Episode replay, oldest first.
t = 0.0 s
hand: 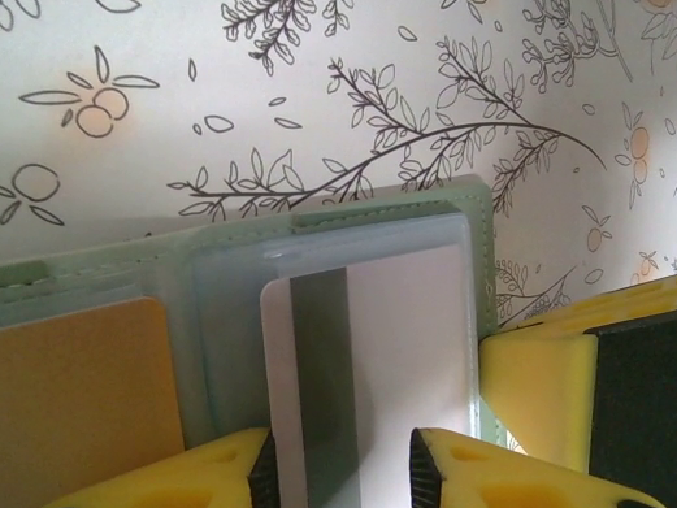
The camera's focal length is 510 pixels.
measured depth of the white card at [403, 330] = 11 centimeters
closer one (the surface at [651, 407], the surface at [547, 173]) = The surface at [651, 407]
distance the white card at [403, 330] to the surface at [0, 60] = 9 centimeters
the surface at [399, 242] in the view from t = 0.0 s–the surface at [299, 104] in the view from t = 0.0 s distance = 4 centimeters
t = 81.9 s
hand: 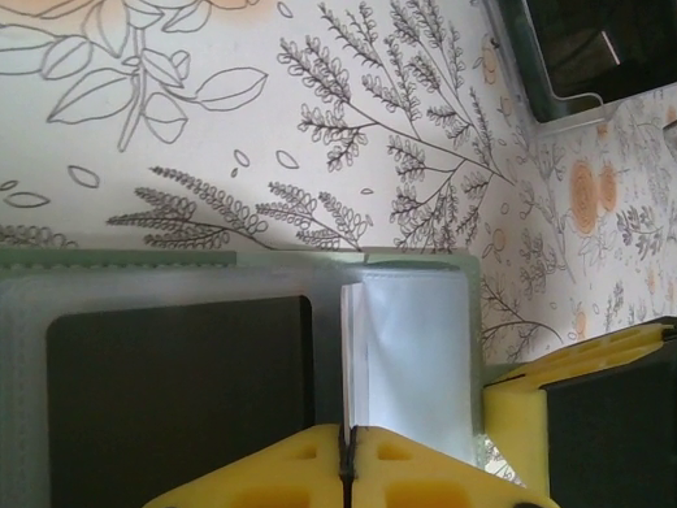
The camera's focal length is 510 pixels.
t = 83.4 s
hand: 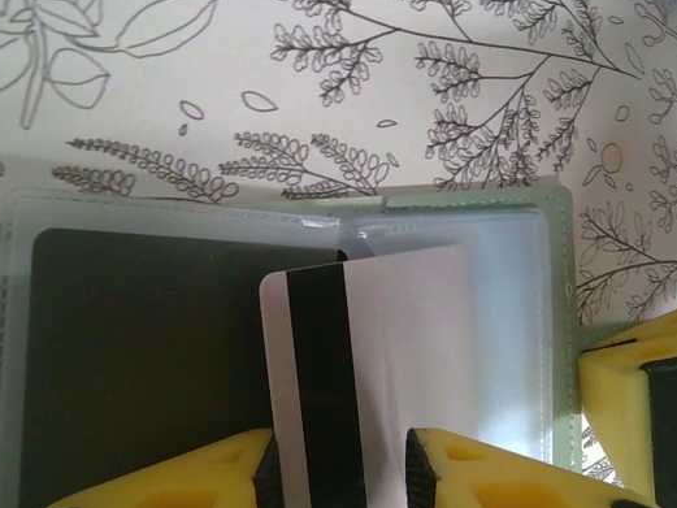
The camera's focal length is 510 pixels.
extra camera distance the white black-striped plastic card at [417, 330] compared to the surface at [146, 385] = 2 centimeters
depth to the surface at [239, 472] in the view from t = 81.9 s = 7 centimeters
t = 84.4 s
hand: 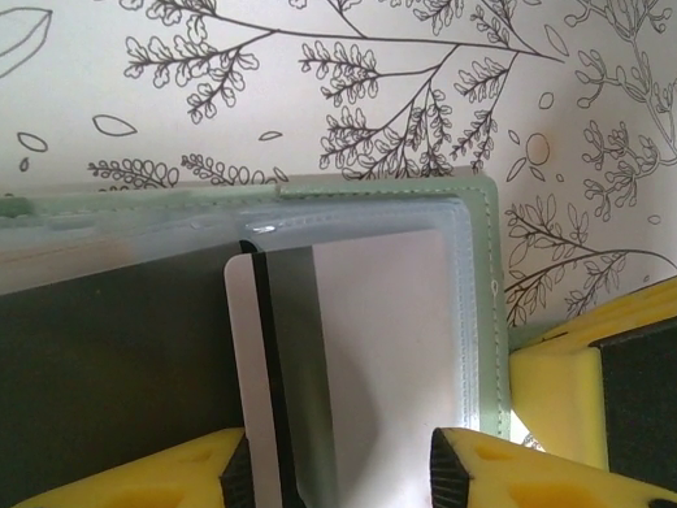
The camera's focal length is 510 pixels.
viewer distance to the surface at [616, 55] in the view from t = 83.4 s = 15 centimeters
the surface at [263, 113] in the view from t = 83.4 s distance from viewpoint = 10 centimeters
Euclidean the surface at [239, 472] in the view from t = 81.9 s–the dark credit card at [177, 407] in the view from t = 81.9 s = 2 centimeters
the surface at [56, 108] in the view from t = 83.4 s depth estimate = 8 centimeters
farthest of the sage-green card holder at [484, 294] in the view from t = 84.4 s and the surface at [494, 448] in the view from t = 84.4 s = The sage-green card holder at [484, 294] in the view from t = 84.4 s
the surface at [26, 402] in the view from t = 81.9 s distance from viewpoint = 7 centimeters
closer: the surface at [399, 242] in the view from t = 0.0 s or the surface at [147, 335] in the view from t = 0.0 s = The surface at [147, 335] in the view from t = 0.0 s
